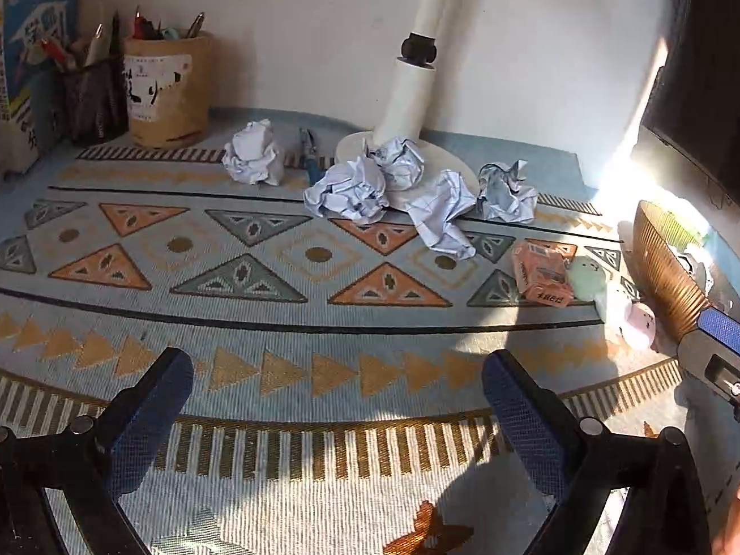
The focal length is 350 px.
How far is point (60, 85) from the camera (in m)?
0.276
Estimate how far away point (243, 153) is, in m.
0.278
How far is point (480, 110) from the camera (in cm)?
41.3
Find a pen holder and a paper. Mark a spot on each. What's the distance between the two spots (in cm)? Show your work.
Pen holder: at (166, 75), depth ≈ 27.5 cm
Paper: at (352, 188), depth ≈ 26.2 cm
Gap across the image ≈ 21.1 cm
Depth gap = 27.5 − 26.2 = 1.3 cm
Total distance = √(gap across the image² + depth gap²) = √(21.1² + 1.3²) = 21.1 cm
